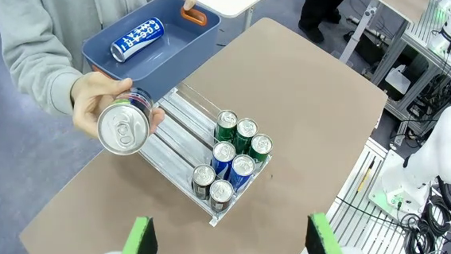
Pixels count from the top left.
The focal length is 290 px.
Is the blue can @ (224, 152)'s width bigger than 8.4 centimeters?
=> no
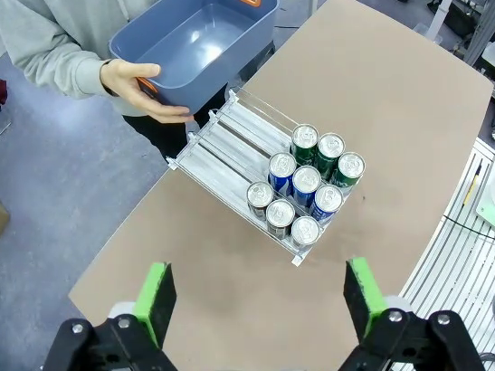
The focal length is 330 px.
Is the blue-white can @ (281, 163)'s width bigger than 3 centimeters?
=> yes
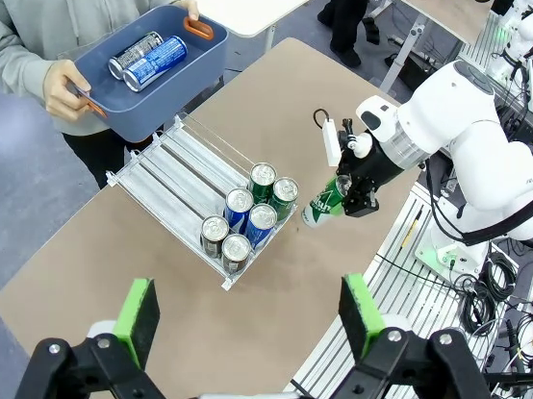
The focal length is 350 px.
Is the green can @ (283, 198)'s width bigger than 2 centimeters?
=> yes
